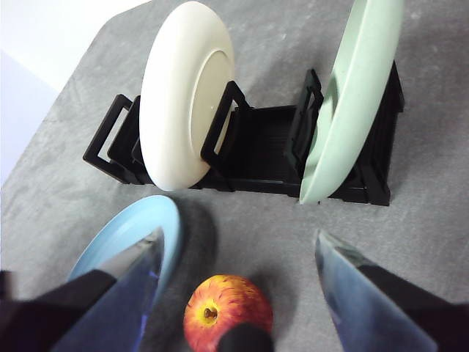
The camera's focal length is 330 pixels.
> Nearer to the end effector: the plate at (189, 70) or the apple at (227, 301)? Reply in plain English.
Weighing the apple at (227, 301) against the plate at (189, 70), the one closer to the hand is the apple.
